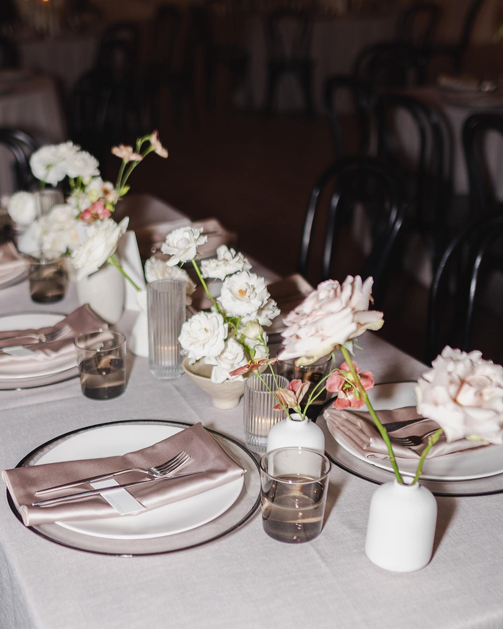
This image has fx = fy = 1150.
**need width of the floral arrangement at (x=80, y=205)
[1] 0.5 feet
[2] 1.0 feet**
2

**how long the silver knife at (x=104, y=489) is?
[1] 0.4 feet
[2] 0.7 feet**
2

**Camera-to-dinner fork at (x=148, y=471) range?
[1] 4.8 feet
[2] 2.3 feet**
1

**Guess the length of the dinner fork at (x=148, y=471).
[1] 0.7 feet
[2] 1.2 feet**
1

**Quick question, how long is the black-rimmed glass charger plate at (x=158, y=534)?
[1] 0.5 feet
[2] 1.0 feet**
2

